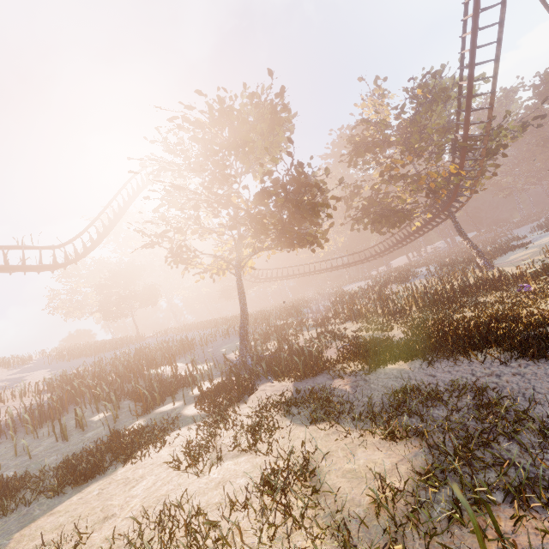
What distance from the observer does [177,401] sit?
38.8ft

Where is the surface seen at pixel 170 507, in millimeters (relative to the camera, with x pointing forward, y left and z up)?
(5555, 2109, -4713)

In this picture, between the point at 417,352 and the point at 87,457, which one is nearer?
the point at 87,457

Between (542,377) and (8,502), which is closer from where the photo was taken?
(542,377)

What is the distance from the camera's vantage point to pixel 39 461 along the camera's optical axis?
30.2 ft

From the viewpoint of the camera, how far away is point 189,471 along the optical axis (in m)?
6.64

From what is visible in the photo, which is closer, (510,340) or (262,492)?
(262,492)

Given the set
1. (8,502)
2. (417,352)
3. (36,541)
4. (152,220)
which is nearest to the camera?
(36,541)

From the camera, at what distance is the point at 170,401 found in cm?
1205

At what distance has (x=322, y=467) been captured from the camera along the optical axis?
213 inches

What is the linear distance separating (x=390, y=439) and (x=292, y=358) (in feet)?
26.6

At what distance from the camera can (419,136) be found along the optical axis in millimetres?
22484

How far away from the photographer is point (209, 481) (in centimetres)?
602

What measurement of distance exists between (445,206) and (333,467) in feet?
90.4

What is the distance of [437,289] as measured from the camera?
20.9 m

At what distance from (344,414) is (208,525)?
3.84 meters

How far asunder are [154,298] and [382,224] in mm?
34239

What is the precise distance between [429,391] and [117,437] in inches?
378

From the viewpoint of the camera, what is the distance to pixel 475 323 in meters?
11.3

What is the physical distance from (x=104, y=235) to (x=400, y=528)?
2638cm

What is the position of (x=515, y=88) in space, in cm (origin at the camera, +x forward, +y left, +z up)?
(7050, -6180, 4770)

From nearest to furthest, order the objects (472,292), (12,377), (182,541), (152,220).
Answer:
(182,541) < (152,220) < (472,292) < (12,377)

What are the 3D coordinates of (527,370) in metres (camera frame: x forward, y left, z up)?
(6.69, -6.18, -2.33)
